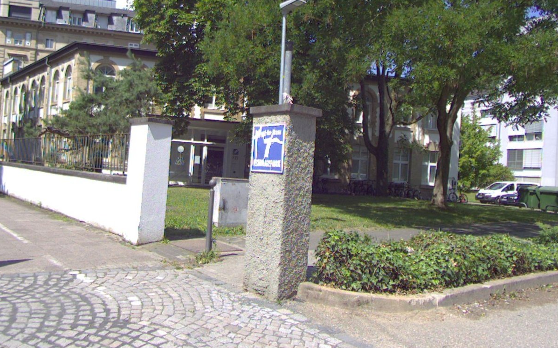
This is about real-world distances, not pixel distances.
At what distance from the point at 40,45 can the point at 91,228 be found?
5011 centimetres

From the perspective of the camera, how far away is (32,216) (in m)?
8.90

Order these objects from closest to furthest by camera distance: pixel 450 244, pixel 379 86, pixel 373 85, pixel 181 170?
pixel 450 244 < pixel 379 86 < pixel 181 170 < pixel 373 85

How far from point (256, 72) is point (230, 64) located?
0.97m

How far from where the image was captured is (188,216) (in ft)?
31.2

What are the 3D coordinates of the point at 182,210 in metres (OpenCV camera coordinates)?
(-2.27, 0.81, 10.54)

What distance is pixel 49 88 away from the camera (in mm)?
29345

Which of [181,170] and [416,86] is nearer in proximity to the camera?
[416,86]

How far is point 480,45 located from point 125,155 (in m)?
7.45

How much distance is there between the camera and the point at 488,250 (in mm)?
6459

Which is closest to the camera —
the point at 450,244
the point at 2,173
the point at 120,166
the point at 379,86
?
the point at 450,244

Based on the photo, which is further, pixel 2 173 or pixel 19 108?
pixel 19 108

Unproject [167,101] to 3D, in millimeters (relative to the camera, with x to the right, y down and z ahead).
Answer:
(-5047, -3179, 20221)

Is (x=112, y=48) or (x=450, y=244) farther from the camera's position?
(x=112, y=48)

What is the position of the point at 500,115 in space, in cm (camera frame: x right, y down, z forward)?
(490, -129, 1106)

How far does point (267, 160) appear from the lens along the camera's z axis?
15.8 feet

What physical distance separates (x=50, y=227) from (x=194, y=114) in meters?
20.9

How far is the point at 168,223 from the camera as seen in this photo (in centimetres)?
840

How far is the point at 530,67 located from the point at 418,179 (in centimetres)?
2315

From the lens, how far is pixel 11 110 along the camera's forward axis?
3666cm

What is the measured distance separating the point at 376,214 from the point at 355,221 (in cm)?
178

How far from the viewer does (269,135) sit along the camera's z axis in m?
4.82

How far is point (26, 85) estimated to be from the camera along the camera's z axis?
33.6 meters
